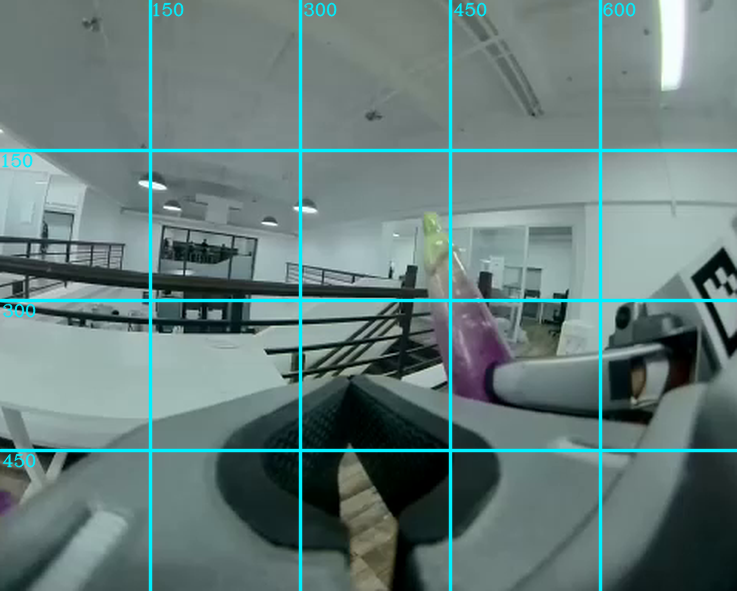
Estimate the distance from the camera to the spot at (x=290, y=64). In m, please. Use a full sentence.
The distance from the camera to the spot at (x=290, y=64) comes out to 2.15 m.

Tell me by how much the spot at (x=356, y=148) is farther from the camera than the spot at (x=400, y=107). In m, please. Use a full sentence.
In this image, the spot at (x=356, y=148) is behind the spot at (x=400, y=107) by roughly 1.31 m.

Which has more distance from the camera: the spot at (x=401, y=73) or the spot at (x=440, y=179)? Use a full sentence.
From the camera's viewpoint, the farther of the spot at (x=440, y=179) and the spot at (x=401, y=73) is the spot at (x=440, y=179).

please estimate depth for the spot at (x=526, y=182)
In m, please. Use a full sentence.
The spot at (x=526, y=182) lies at roughly 2.88 m from the camera.

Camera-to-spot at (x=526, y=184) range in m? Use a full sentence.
The distance between the lens and the spot at (x=526, y=184) is 2.88 m.

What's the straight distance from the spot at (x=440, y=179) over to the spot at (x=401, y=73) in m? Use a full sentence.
Measured in 3D, the distance from the spot at (x=440, y=179) to the spot at (x=401, y=73) is 2.02 m.

